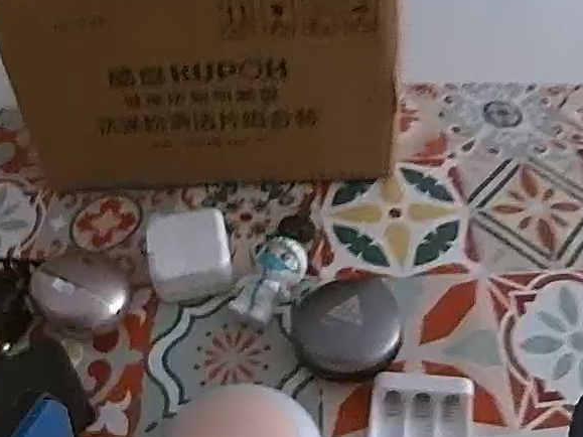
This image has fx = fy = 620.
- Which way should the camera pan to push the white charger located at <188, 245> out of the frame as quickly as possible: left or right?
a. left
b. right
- b
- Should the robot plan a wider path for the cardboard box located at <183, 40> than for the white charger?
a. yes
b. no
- a
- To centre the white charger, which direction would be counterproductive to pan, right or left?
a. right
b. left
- a
